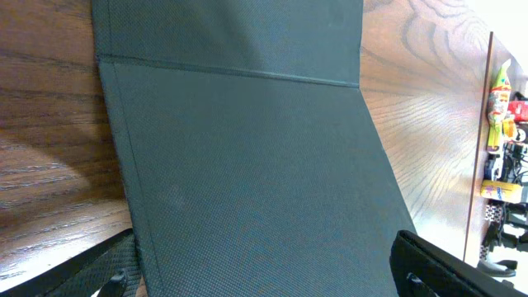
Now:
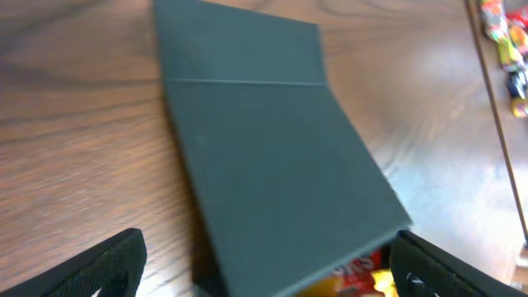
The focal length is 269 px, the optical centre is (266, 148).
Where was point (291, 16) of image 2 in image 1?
[379, 34]
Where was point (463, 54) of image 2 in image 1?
[471, 127]
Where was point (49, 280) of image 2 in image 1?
on the gripper
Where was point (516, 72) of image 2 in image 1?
[494, 156]
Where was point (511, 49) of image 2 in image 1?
[500, 135]
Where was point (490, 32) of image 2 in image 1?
[492, 114]
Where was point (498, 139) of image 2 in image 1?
[467, 213]
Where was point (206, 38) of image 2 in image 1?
[302, 23]
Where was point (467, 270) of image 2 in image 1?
on the gripper
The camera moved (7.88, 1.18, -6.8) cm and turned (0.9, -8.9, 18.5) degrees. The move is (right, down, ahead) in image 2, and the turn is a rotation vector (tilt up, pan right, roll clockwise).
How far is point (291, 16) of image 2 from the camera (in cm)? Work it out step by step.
In image 1: (379, 34)
Lens distortion: small
Without the rotation = (379, 34) rotated by (-0.9, 8.9, -18.5) degrees = (384, -7)
Parallax in x = 384 − 291 = 93 px
Pixels from centre = 384 − 266 = 118 px
Depth = (focal length × move right − pixels from centre × move ahead) / parallax = (269 × 7.88 − 118 × (-6.8)) / 93 = (2119.72 − (-802.4)) / 93 = 2922.12 / 93 = 31.4 cm
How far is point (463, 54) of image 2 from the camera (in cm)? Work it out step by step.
In image 1: (471, 127)
Lens distortion: small
Without the rotation = (471, 127) rotated by (-0.9, 8.9, -18.5) degrees = (525, 48)
Parallax in x = 525 − 463 = 62 px
Pixels from centre = 525 − 266 = 259 px
Depth = (focal length × move right − pixels from centre × move ahead) / parallax = (269 × 7.88 − 259 × (-6.8)) / 62 = (2119.72 − (-1761.2)) / 62 = 3880.92 / 62 = 62.6 cm
